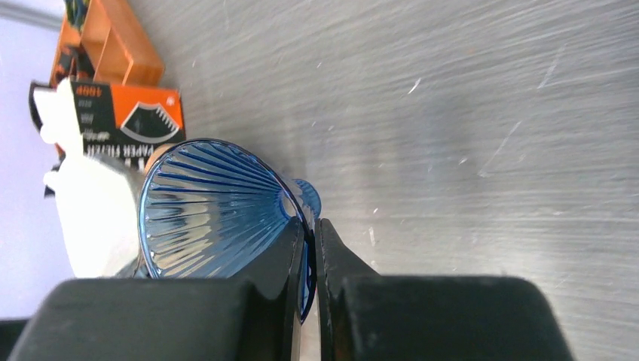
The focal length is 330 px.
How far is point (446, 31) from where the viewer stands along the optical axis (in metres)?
0.248

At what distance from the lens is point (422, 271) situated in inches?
10.85

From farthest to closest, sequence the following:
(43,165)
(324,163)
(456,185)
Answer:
(43,165)
(324,163)
(456,185)

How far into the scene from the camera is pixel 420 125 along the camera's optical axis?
0.266 metres

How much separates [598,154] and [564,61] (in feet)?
0.207

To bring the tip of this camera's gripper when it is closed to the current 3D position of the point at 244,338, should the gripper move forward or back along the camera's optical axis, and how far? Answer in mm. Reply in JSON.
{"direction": "back", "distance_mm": 115}

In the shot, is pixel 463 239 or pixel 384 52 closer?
pixel 463 239

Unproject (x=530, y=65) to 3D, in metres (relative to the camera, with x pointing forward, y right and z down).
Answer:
(0.219, 0.145, -0.081)

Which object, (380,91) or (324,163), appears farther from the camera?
(324,163)

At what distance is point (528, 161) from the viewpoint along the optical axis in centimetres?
22.4

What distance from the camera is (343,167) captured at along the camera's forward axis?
0.314m

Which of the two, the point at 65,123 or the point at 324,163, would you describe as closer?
the point at 324,163

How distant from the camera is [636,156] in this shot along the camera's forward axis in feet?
0.629

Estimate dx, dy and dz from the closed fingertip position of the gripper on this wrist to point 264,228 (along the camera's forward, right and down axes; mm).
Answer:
(39, -27, 7)

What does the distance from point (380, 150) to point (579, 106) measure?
14.0 centimetres

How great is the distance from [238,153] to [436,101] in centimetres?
17.7

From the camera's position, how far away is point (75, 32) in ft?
1.860

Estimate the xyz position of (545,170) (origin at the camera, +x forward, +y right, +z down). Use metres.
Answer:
(0.218, 0.156, -0.010)

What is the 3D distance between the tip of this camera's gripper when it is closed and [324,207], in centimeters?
18.2

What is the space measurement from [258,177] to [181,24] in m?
0.393

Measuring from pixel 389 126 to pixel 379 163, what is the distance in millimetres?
33

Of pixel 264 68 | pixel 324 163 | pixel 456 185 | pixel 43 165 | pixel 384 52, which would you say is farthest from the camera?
pixel 43 165

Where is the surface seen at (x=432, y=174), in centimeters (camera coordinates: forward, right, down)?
(26.4, 9.5, -0.8)

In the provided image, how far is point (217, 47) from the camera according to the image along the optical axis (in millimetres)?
411

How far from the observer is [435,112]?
259 millimetres

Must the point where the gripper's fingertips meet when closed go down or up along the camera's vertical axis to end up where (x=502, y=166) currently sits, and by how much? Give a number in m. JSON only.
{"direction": "up", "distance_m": 0.031}

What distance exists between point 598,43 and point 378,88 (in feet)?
0.483
